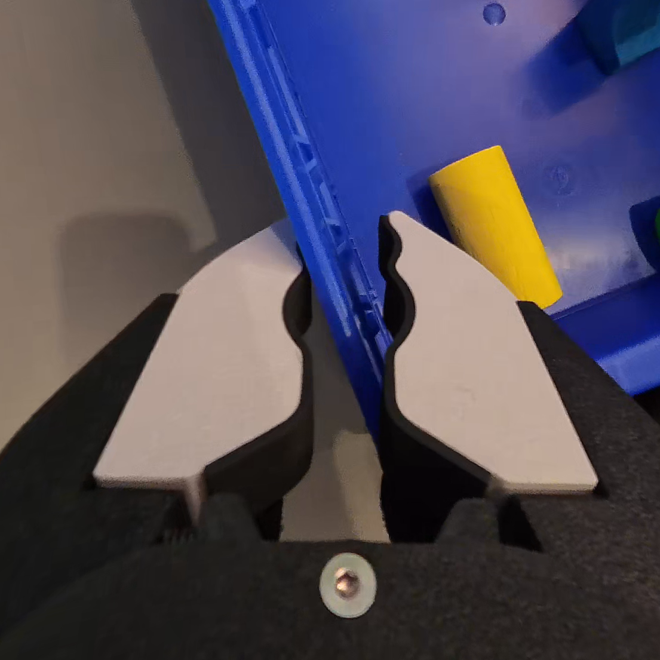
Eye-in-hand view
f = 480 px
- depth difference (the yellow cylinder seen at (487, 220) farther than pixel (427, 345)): 3.2 inches
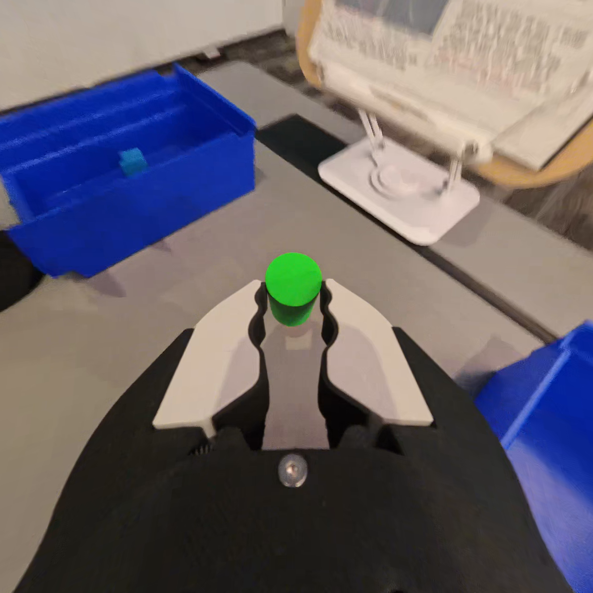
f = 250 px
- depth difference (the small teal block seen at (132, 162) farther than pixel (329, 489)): 12.3 inches
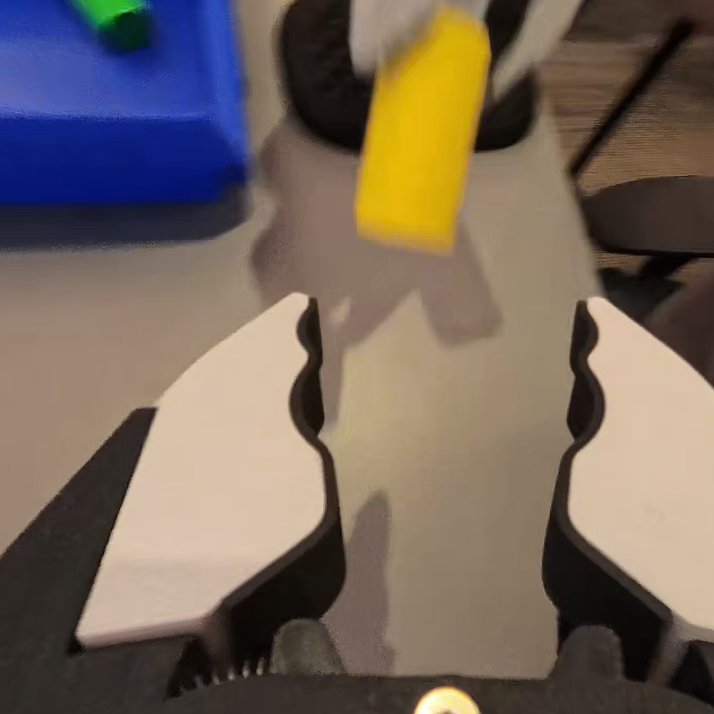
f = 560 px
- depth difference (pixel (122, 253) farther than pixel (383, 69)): 7.7 inches
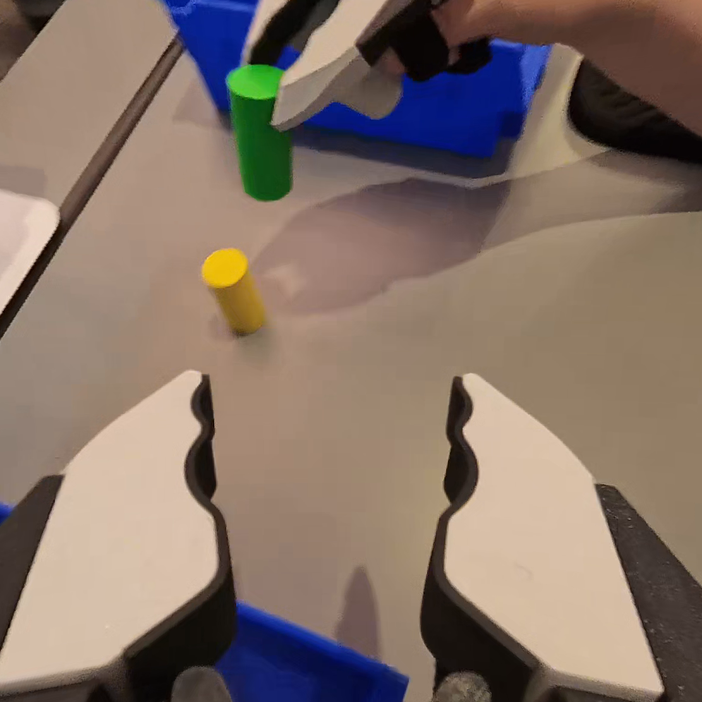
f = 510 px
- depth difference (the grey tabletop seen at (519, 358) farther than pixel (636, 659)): 11.9 inches
